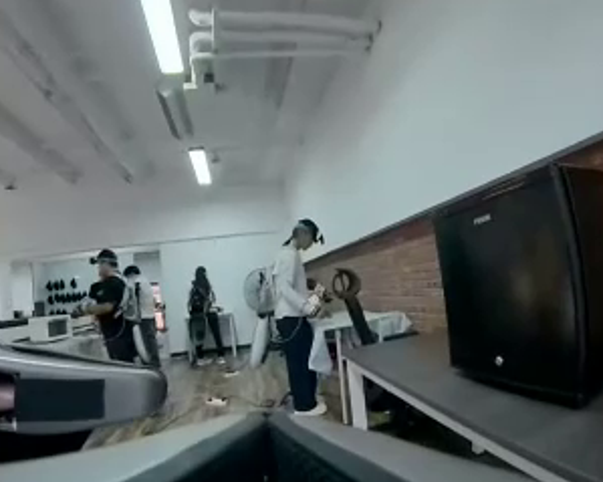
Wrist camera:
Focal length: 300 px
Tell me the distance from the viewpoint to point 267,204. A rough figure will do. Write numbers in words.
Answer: nineteen feet
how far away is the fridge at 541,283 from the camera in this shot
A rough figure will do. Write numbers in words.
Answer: two feet
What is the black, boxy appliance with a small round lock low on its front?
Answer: It is a mini fridge.
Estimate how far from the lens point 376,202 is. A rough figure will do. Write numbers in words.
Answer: eight feet
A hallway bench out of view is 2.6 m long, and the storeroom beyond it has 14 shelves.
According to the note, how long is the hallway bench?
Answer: The hallway bench is 2.6 m long.
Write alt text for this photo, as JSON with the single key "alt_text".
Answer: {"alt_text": "Several people wearing headgear stand and work at tables in a white-walled room with a brick lower wall and a black mini fridge on the right."}
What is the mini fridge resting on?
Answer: The mini fridge is resting on a dark-topped table with light-coloured legs.
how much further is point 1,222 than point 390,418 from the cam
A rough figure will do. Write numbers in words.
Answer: nine feet
